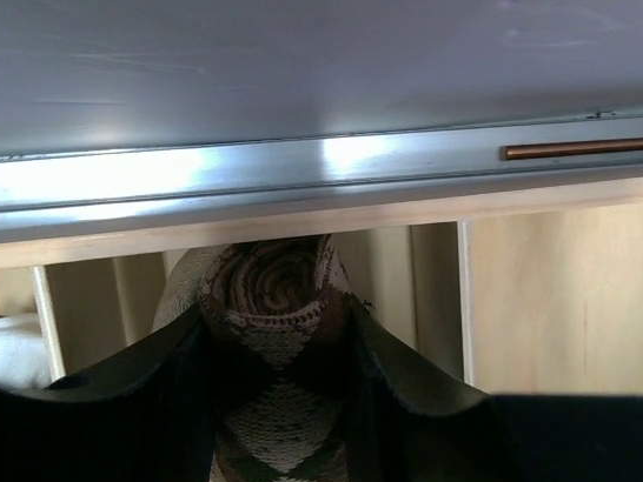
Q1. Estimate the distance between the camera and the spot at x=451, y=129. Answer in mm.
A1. The camera is 211 millimeters from the spot at x=451, y=129.

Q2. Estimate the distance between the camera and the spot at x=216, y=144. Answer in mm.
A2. The camera is 205 millimeters from the spot at x=216, y=144.

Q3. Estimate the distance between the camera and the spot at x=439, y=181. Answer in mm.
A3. The camera is 212 millimeters from the spot at x=439, y=181.

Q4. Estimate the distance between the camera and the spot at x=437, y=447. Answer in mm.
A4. The camera is 46 millimeters from the spot at x=437, y=447.

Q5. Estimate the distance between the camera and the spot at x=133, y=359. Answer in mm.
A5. The camera is 85 millimeters from the spot at x=133, y=359.

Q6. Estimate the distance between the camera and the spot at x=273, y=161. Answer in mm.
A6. The camera is 205 millimeters from the spot at x=273, y=161.

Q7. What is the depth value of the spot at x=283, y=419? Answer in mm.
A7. Roughly 122 millimeters from the viewpoint.

